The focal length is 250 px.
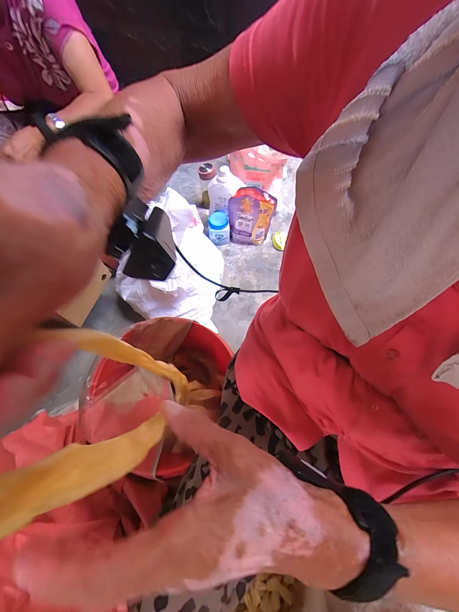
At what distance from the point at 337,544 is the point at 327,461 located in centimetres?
22.9

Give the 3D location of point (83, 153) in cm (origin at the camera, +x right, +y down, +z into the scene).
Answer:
(-7.3, -7.6, 12.6)

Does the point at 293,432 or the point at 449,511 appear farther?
the point at 293,432

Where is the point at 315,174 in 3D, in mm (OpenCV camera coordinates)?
(67, -102, 195)

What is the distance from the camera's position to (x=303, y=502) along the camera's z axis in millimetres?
150

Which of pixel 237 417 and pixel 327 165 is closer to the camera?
pixel 327 165

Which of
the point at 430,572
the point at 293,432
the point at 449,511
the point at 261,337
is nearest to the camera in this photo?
the point at 430,572

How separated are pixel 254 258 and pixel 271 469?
95.4 cm

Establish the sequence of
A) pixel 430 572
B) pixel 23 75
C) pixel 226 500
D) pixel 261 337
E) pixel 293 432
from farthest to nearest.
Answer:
1. pixel 23 75
2. pixel 261 337
3. pixel 293 432
4. pixel 430 572
5. pixel 226 500

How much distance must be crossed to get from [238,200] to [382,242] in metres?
0.81

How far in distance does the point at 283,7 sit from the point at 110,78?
88.3 cm

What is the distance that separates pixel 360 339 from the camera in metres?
0.23

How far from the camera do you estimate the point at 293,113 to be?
0.678ft

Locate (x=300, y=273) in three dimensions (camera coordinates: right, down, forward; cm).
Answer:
(7.8, -3.6, 27.6)

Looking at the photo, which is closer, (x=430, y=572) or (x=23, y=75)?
(x=430, y=572)

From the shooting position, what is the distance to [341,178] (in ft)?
0.60

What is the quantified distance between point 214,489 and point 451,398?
21.4cm

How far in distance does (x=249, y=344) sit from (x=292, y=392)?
0.365 ft

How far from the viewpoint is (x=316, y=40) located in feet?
0.57

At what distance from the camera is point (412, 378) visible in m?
0.23

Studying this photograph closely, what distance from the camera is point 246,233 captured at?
102.8 cm

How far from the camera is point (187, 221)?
0.80m

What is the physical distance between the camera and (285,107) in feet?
0.67
